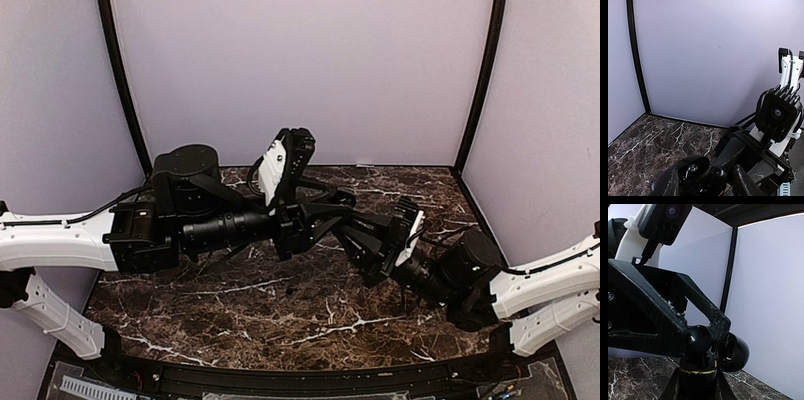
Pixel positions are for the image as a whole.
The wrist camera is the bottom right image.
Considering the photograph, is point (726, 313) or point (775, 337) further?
point (726, 313)

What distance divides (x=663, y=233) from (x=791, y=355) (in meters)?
0.71

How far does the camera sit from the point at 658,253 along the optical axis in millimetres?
136

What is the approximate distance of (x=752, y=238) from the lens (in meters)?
0.84

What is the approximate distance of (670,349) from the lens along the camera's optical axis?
0.06 m

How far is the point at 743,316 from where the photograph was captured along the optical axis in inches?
33.19

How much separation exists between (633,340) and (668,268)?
2.315 feet

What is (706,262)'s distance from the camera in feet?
2.83

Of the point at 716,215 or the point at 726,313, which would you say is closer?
the point at 726,313

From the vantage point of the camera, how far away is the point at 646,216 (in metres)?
0.09

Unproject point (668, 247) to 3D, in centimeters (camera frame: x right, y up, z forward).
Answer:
(-20.1, 29.8, 70.5)

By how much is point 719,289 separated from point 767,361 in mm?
563

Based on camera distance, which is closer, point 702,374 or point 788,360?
point 702,374

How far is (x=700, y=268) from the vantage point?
848mm

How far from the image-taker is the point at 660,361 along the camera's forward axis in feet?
2.19

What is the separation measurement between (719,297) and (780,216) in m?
0.69

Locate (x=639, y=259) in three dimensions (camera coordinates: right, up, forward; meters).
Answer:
(-0.065, 0.043, 0.124)
